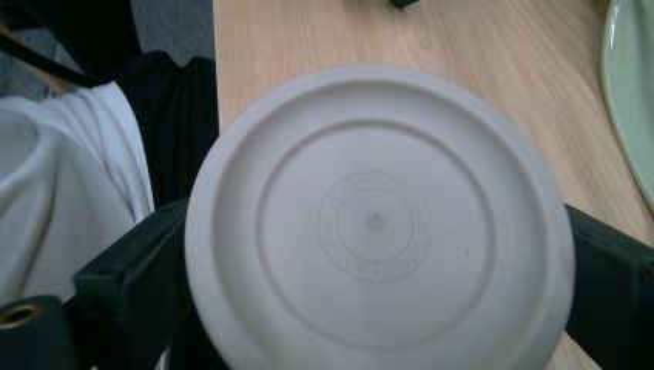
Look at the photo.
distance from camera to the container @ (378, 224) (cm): 8
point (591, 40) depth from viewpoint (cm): 21
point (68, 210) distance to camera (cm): 15
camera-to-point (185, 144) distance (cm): 21
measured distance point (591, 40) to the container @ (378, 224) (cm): 22
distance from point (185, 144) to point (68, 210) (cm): 8
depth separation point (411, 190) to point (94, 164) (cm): 11
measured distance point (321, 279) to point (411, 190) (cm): 3
